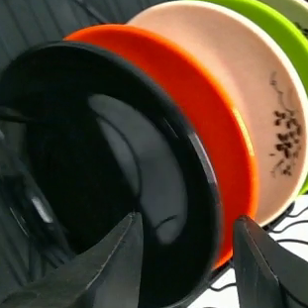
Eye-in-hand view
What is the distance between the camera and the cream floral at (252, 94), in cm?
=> 22.4 cm
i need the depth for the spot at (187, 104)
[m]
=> 0.181 m
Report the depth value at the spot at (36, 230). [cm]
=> 26.2 cm
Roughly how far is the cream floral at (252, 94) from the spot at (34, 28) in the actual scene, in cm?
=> 16.2 cm
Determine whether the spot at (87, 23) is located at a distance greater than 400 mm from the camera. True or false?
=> False
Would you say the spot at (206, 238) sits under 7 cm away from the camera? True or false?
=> False
